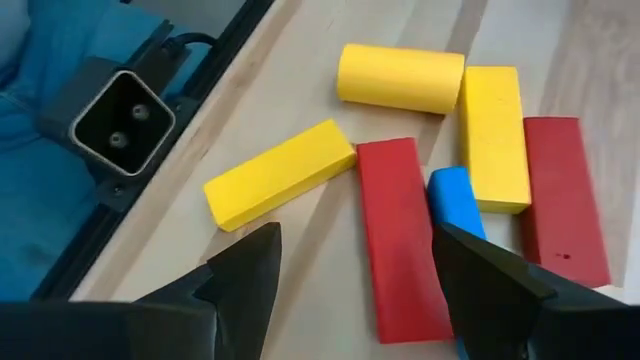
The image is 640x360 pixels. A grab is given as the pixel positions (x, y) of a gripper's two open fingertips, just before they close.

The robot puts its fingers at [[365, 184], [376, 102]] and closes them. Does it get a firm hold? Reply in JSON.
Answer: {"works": false, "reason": "finger_hits_object"}

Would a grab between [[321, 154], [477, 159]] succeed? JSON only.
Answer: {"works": false, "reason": "misses"}

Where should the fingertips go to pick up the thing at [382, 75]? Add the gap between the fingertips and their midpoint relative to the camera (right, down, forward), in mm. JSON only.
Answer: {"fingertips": [[323, 100], [475, 98]], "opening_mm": 81, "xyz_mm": [39, -45, 175]}

